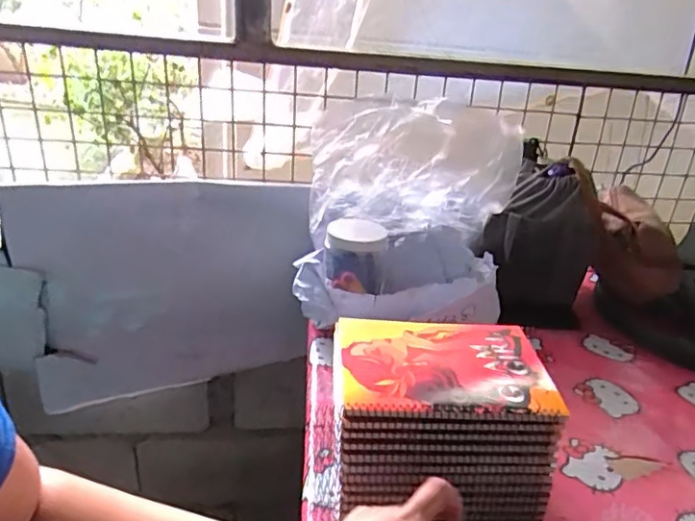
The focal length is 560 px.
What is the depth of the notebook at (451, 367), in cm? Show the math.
Edge pixels: (334, 363), (547, 371)
Physical size: about 20.8 cm
Size in the image = sqrt((547 - 334)^2 + (371 - 363)^2) = 213 px
Distance from the camera = focal length * physical size / size in the image = 560 * 20.8 / 213 = 54.7 cm
